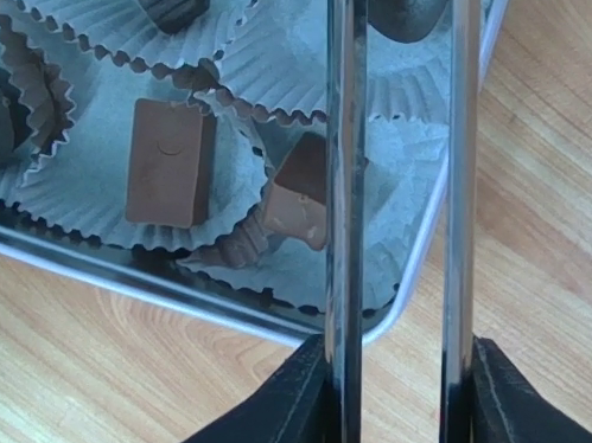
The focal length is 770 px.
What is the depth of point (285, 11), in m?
0.203
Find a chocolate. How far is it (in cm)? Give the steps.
Location: (170, 162)
Endpoints: (129, 160), (213, 168)
Size in the image = sqrt((213 - 129)^2 + (168 - 160)^2) = 84 px
True size: about 2.4 cm
Depth = focal length * true size / size in the image = 770 * 2.4 / 84 = 22.0 cm
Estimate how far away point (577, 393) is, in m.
0.252
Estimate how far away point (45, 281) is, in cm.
26.7
